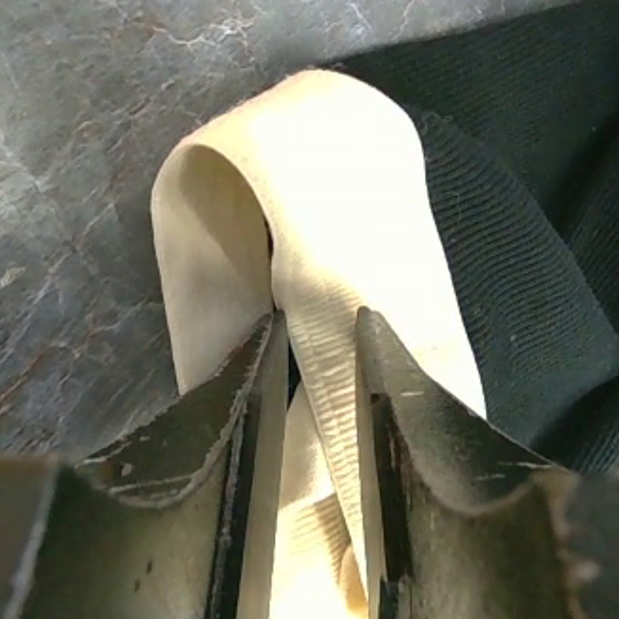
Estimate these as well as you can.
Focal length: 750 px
**Question:** If the hand keeps moving straight where it points, how far until the fingertips are level with the black ribbed cloth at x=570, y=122?
a) 7.2 centimetres b) 11.4 centimetres
**Answer:** a

**Question:** Relative to the gripper, how far over to the left or right is the black ribbed cloth?
a) left 6.8 centimetres b) right 6.8 centimetres
**Answer:** b

